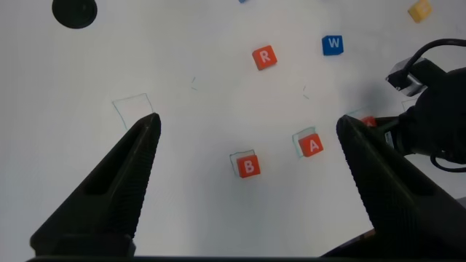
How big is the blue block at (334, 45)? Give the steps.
Actual size: about 3.6 cm
Edge pixels: (322, 45), (343, 45)
Size in the image = 343 - 322 = 21 px
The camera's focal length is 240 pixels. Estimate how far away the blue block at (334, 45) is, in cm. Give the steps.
Distance from the camera = focal length * actual size / size in the image = 240 * 3.6 / 21 = 41.1 cm
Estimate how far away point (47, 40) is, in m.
0.327
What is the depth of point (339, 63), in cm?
41.3
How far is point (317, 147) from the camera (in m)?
0.382
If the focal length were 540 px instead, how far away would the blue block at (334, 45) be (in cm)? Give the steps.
Distance from the camera = focal length * actual size / size in the image = 540 * 3.6 / 21 = 92.6 cm
